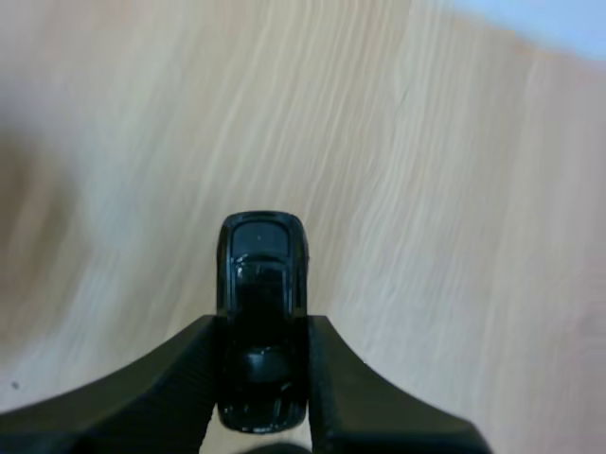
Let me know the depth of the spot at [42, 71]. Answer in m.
0.184 meters
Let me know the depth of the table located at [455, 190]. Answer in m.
0.201 meters
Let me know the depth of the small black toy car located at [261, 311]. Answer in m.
0.110 meters
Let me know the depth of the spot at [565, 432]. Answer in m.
0.185 meters
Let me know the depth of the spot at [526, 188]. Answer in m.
0.207 meters
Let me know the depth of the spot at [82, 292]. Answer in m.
0.168 meters
